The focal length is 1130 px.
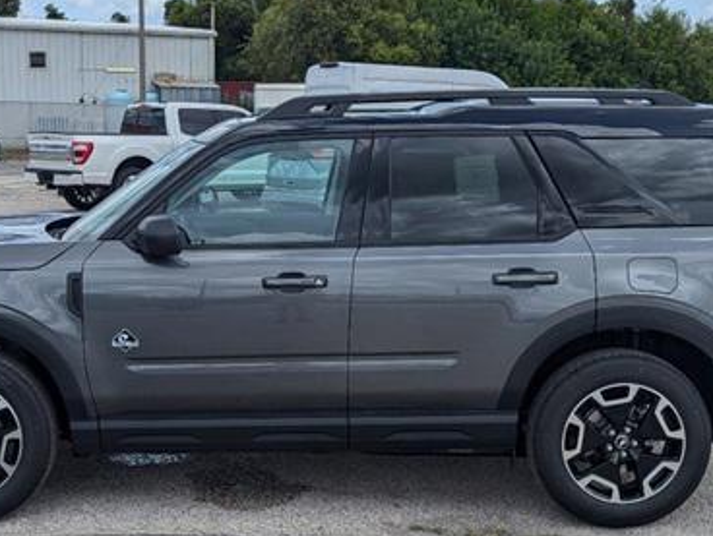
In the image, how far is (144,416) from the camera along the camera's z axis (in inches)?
186

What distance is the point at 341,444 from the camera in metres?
4.82

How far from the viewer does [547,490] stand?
192 inches

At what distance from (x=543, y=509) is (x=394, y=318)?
1.20 meters

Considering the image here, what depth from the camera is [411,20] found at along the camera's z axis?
1515 inches

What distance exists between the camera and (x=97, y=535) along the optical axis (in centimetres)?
468

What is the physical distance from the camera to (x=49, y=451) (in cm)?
470

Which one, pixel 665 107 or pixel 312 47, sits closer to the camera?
pixel 665 107

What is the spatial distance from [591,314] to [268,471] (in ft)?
6.01

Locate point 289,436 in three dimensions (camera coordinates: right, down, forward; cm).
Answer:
(-28, 72, 478)

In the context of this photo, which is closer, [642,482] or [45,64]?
[642,482]

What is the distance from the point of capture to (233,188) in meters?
4.82

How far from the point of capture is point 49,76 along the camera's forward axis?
41.9 metres

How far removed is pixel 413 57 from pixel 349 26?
393 inches

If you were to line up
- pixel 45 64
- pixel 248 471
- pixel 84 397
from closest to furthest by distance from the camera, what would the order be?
pixel 84 397
pixel 248 471
pixel 45 64

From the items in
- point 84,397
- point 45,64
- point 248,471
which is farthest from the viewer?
point 45,64

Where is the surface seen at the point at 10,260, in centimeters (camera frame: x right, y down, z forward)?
(-145, -3, 468)

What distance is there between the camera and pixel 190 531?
15.6 ft

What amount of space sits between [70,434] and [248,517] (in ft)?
2.83

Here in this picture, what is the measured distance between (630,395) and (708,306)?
0.49 m

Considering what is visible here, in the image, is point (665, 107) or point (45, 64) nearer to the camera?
point (665, 107)

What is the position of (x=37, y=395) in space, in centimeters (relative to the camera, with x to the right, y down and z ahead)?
(-133, 53, 466)

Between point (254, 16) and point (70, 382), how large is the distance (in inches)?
3003
